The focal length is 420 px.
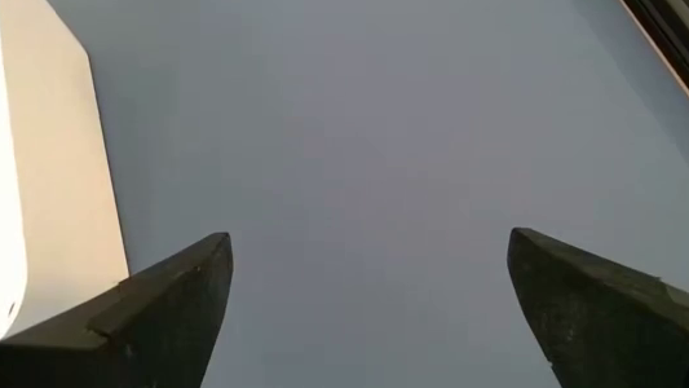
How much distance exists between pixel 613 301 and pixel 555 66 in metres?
0.20

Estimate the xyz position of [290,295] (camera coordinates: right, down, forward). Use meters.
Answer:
(-0.027, 0.049, 0.202)

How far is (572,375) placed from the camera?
0.282ft

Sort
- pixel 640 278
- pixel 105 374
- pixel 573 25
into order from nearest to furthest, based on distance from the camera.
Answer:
pixel 105 374, pixel 640 278, pixel 573 25

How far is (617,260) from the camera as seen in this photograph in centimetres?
20.5

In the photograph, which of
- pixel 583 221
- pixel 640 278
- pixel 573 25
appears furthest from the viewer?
pixel 573 25

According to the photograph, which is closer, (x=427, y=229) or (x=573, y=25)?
(x=427, y=229)

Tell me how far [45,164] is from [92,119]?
0.230ft

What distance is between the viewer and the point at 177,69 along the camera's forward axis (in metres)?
0.24

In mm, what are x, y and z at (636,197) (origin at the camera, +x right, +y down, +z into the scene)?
(145, 2, 214)

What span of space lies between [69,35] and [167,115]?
0.07 m

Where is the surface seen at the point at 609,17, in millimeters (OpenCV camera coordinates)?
(153, -102, 245)

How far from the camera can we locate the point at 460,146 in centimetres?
22.3

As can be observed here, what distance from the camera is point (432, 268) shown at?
20.5 cm

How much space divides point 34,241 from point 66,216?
0.03 meters

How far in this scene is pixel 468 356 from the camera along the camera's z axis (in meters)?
0.19

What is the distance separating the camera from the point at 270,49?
242 mm

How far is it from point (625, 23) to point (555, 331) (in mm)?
231

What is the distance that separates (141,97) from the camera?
234 mm

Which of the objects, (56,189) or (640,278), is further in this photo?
(56,189)

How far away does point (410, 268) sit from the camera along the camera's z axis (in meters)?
0.20

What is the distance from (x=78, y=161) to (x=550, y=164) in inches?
9.03

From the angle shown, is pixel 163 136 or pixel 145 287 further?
pixel 163 136
